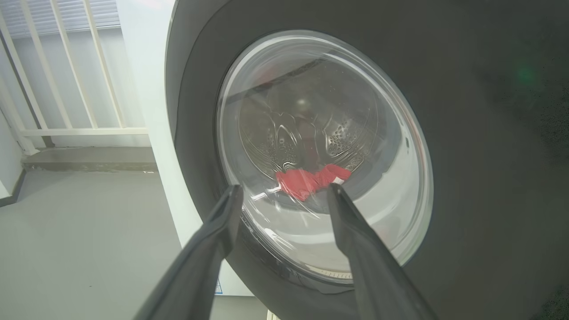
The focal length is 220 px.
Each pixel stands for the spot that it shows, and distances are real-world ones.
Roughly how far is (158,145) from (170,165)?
0.143 feet

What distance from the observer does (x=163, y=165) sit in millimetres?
415

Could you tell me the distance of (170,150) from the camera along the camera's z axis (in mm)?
400

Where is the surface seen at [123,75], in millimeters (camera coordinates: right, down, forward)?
(-758, -376, 992)

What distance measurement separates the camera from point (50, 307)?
543mm

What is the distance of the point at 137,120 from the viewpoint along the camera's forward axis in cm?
110.2

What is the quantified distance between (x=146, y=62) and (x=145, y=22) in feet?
0.189

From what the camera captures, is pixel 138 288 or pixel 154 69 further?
pixel 138 288

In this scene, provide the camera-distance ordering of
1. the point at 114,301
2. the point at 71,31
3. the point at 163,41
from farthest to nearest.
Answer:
the point at 71,31 → the point at 114,301 → the point at 163,41

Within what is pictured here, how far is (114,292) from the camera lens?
23.13 inches

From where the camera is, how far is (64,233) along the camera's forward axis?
80.7cm

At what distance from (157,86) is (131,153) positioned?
107.4 cm

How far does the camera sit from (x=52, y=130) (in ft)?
3.611

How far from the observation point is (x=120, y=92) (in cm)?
103.0

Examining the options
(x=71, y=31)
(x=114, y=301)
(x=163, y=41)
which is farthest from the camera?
(x=71, y=31)

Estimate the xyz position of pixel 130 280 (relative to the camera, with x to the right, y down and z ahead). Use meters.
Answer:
(-0.461, 0.375, 0.625)

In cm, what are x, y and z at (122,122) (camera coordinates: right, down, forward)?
(-84.0, -17.0, 109.7)

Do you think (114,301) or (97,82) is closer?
(114,301)

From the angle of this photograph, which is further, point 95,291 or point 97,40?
point 97,40

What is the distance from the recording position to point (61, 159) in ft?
3.759

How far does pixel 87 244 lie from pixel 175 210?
604 mm

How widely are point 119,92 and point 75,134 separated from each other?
14.96 inches
